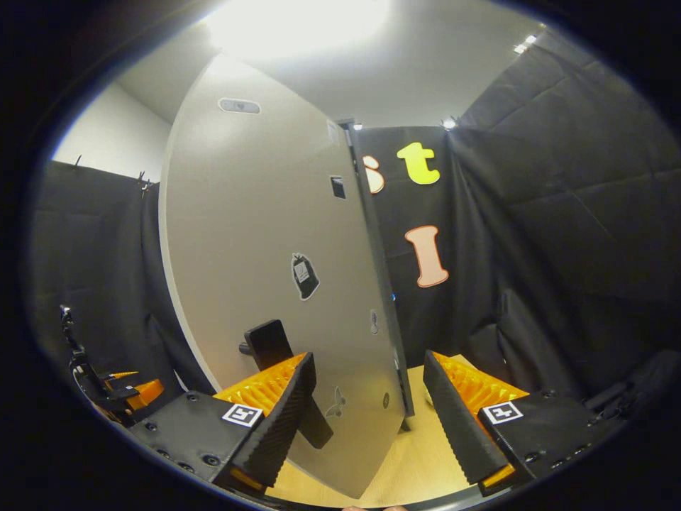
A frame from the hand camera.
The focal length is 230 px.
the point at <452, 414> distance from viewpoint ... 7.1 centimetres.
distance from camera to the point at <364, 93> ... 158.4 centimetres.
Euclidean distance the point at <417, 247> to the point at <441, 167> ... 49.5 centimetres.
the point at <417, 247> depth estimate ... 93.5 centimetres.
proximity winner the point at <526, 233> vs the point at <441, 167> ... The point at <526, 233>.
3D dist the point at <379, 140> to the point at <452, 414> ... 115.7 centimetres.
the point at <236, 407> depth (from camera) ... 6.7 centimetres.
